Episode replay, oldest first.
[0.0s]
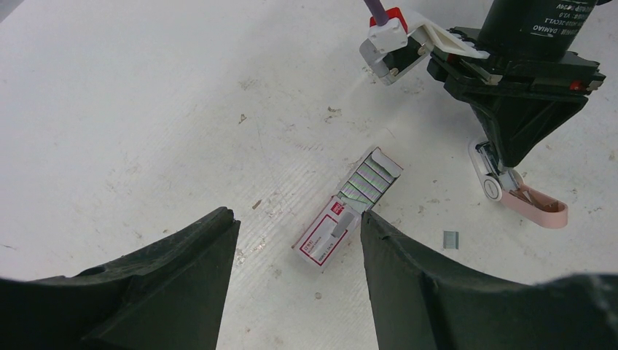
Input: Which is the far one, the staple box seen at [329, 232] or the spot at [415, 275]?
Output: the staple box seen at [329, 232]
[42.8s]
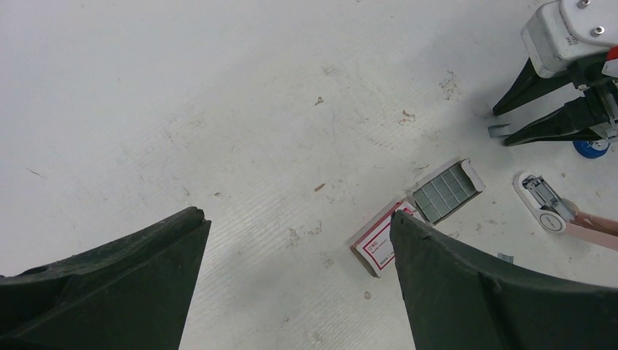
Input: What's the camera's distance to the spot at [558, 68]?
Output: 20.6 cm
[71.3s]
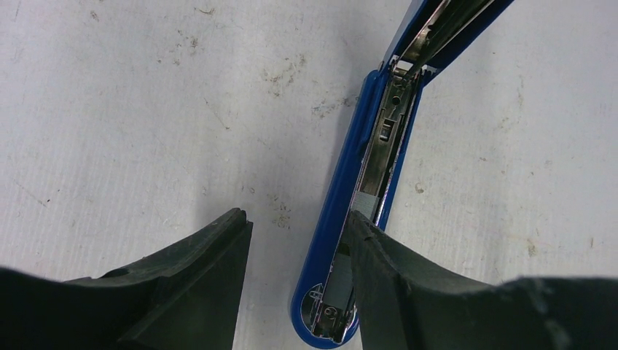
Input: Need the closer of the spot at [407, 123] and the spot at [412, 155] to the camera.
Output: the spot at [407, 123]
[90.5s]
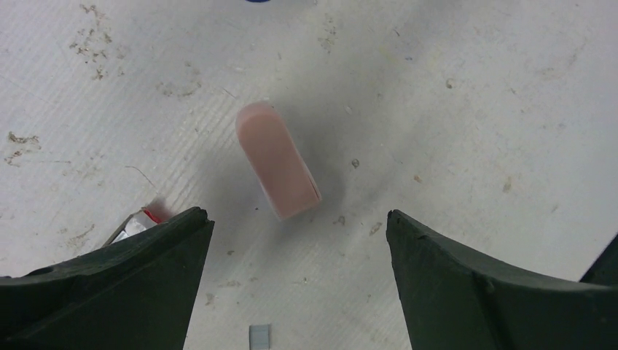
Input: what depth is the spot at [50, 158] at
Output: 17.2 cm
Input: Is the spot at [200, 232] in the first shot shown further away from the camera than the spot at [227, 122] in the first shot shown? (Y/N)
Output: N
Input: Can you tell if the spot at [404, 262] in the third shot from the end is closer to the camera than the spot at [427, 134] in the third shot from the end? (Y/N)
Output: Y
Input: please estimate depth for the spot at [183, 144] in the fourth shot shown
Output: 18.1 cm
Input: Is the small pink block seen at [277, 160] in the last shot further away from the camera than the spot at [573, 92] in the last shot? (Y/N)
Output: N
